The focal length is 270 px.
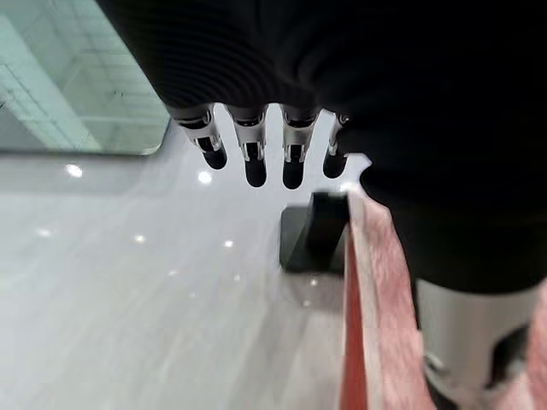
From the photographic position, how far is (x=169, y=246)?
0.26 meters

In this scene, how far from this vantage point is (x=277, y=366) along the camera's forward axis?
199mm

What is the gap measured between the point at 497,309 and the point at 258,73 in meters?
0.08

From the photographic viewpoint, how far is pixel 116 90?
361 mm

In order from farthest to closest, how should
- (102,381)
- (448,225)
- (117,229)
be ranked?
(117,229) > (102,381) > (448,225)

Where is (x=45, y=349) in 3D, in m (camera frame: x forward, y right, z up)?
(0.208, -0.182, -0.101)

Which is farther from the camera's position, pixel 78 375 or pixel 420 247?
pixel 78 375

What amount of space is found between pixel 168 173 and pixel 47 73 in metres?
0.25

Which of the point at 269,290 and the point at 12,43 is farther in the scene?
the point at 12,43

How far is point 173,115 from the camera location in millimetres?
98

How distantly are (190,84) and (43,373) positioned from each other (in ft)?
0.81

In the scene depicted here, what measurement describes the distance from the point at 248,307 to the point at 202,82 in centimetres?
18.5

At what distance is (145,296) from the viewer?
0.23 meters

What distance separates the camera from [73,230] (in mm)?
267

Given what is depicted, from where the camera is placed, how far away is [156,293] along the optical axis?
9.11 inches

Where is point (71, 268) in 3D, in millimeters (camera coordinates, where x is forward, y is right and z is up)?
(245, -190, -44)

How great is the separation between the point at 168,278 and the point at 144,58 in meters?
0.20

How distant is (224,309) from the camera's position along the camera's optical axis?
0.729 feet

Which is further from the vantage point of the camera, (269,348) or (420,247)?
(269,348)

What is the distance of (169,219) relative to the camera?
272mm

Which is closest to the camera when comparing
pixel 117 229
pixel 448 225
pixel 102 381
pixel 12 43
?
pixel 448 225

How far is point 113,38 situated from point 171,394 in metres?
0.48

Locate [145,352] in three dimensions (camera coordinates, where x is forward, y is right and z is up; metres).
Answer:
(0.206, -0.102, -0.101)
